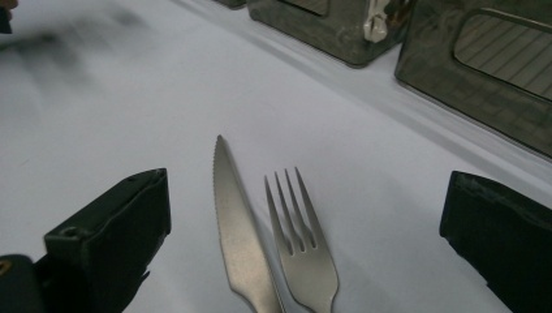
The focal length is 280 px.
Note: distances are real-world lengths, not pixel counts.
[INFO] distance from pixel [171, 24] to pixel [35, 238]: 24.9 cm
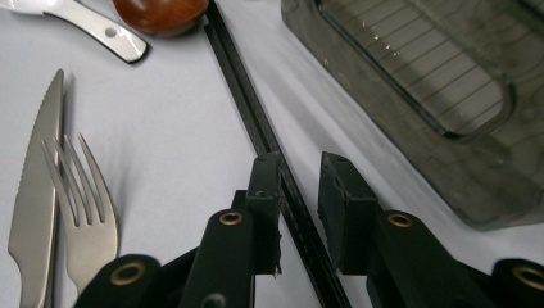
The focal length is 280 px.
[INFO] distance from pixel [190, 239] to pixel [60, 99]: 10.7 cm
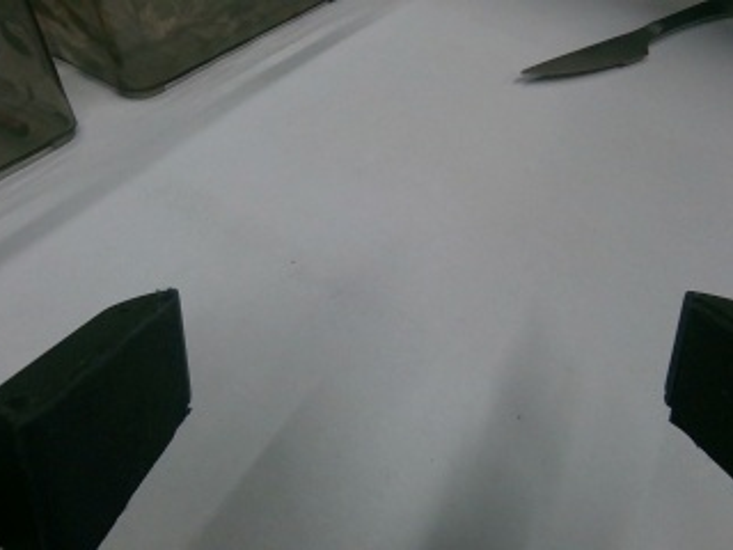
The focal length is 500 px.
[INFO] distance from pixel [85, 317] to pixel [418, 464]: 9.8 cm
